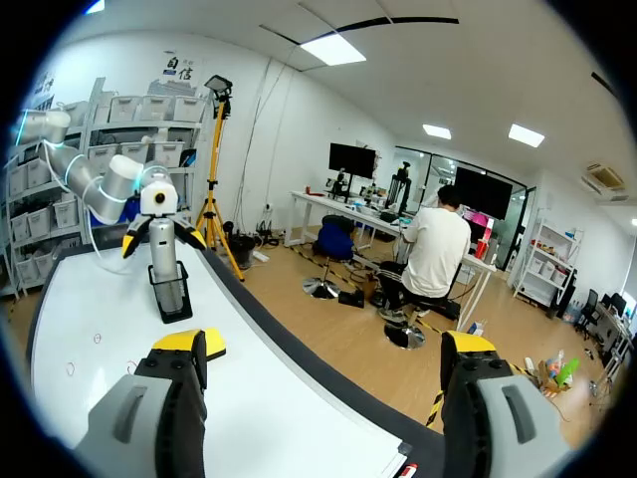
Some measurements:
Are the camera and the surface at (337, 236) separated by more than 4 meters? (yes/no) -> No
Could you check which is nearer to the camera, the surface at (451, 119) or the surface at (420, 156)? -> The surface at (451, 119)
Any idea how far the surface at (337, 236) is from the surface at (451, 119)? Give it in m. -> Around 3.37 meters
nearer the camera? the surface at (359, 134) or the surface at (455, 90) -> The surface at (455, 90)
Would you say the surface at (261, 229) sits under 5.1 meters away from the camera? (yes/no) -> Yes
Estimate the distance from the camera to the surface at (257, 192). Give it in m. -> Around 2.82 meters
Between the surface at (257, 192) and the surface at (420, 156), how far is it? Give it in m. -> Around 4.55 meters
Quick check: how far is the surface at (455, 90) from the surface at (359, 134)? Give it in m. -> Around 2.41 meters
